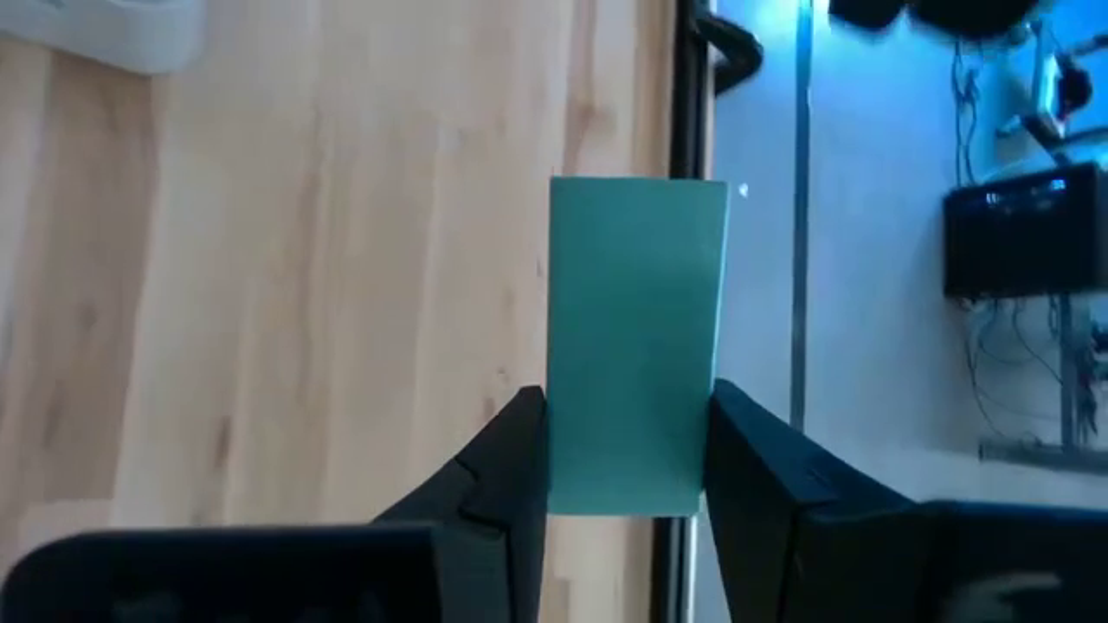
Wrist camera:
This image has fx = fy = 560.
Could you tell me how long the teal bar block is in the real world?
5.8 centimetres.
Grasp planning: width of the teal bar block?
2.8 centimetres.
